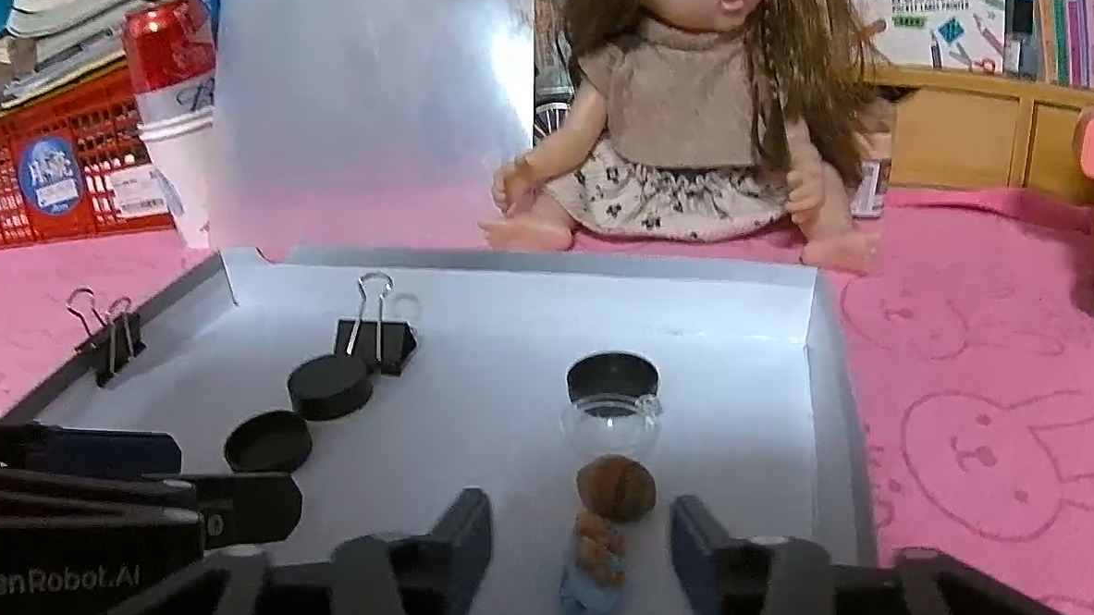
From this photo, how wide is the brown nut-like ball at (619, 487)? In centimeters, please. 2.3 cm
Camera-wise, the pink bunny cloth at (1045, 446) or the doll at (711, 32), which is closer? The pink bunny cloth
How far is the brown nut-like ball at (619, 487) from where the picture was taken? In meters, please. 0.192 m
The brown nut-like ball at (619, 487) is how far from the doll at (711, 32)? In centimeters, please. 25.9 cm
